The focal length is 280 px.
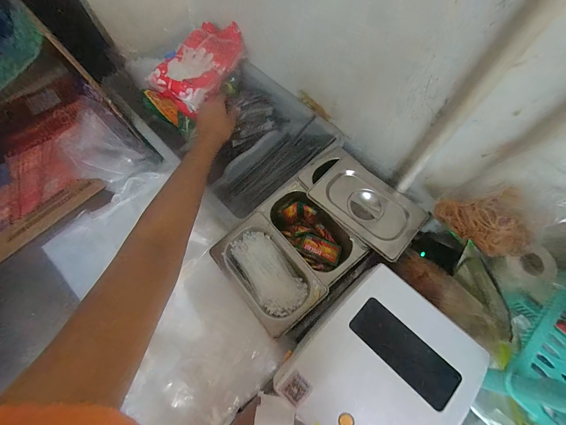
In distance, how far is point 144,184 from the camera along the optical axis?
1.849 feet

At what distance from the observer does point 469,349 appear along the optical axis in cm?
32.5

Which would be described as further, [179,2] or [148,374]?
[179,2]

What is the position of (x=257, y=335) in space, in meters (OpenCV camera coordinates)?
(-0.044, 0.210, 0.471)

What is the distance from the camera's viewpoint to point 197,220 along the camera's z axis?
0.501 meters

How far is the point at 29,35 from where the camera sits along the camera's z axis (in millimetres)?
461

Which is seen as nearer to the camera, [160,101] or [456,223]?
[456,223]

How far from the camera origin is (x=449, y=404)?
30.5 cm

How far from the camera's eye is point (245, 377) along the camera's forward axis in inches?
17.81

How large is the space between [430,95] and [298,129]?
271 mm

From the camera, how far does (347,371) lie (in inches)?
12.97

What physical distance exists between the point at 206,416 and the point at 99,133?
1.753ft

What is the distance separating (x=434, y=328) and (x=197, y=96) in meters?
0.554

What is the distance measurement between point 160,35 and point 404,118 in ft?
2.037

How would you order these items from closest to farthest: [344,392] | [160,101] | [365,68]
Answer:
[344,392]
[365,68]
[160,101]

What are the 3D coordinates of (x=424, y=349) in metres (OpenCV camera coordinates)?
(0.168, 0.162, 0.328)

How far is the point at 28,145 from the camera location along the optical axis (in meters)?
0.511

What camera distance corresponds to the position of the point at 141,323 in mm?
266

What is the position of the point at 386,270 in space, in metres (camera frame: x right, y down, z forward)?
(0.136, 0.077, 0.366)

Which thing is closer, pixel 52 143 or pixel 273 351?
pixel 273 351

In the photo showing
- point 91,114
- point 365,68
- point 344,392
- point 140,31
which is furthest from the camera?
point 140,31

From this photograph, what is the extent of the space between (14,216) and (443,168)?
2.676 ft

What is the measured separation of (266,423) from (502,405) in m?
0.331
